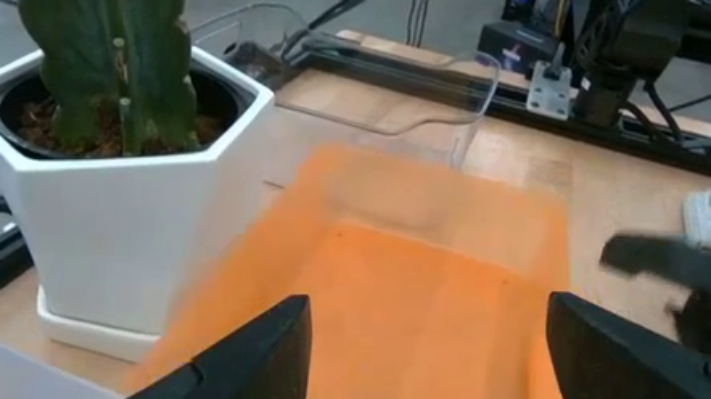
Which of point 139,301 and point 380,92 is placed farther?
point 380,92

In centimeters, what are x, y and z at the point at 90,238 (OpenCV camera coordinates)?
(-12.0, 1.8, 24.0)

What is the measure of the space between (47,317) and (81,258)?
0.216 feet

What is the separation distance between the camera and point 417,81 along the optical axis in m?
0.650

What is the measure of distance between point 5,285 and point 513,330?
0.329 metres

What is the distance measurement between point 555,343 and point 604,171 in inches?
19.89

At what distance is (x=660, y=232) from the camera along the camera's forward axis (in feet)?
1.524

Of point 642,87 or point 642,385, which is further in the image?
point 642,87

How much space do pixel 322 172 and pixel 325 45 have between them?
360mm

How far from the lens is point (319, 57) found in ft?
2.200

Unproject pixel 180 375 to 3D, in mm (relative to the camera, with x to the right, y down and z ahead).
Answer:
(-24, 24, 70)

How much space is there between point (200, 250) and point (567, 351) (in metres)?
0.203

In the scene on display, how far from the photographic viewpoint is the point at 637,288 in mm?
396

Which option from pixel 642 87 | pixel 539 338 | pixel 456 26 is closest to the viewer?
pixel 539 338

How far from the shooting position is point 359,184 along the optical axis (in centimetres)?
40.8

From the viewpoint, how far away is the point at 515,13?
356.2 centimetres

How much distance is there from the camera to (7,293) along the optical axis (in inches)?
12.83

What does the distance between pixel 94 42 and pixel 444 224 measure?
26.8 centimetres

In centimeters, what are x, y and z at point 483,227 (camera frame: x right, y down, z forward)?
(9.7, 2.1, 39.1)

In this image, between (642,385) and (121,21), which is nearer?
(642,385)

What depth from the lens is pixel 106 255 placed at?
248 millimetres

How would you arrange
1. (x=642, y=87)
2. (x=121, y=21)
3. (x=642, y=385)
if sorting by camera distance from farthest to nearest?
(x=642, y=87) → (x=121, y=21) → (x=642, y=385)

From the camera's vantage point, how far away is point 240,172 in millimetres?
262
